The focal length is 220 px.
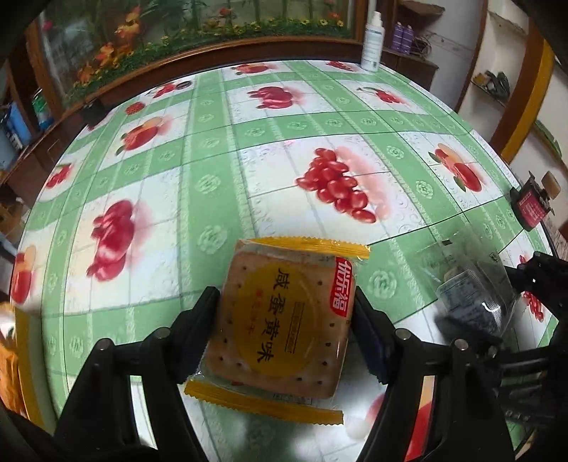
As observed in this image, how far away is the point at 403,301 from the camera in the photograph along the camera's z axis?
12.5 centimetres

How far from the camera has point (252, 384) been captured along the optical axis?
8.1 cm

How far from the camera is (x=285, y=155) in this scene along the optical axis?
0.20 m

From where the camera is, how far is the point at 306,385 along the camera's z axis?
0.265 feet

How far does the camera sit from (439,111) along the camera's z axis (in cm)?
28.9

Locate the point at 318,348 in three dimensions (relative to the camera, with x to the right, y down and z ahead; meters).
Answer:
(0.017, 0.051, 0.088)

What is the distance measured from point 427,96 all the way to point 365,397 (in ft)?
1.67

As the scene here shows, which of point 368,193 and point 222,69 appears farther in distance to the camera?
point 222,69

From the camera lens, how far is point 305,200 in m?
0.17

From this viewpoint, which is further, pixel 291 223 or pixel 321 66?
pixel 321 66

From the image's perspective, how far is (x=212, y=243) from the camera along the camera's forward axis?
15.0cm

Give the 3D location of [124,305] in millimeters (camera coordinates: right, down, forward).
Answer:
(-115, 52, 124)

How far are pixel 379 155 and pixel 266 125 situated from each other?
130mm

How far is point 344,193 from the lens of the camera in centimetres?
17.2

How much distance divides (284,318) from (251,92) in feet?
1.06

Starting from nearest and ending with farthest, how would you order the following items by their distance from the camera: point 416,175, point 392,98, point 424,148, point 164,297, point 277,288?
point 277,288
point 164,297
point 416,175
point 424,148
point 392,98

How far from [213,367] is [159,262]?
91mm

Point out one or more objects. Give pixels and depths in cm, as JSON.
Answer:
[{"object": "tablecloth", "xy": [213, 171], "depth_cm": 18.9}, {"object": "yellow cracker packet", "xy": [284, 320], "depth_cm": 9.6}]
